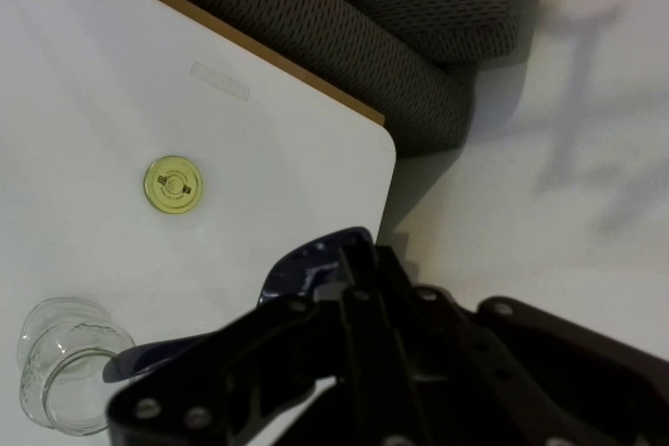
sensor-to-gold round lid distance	514 millimetres
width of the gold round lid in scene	65 millimetres
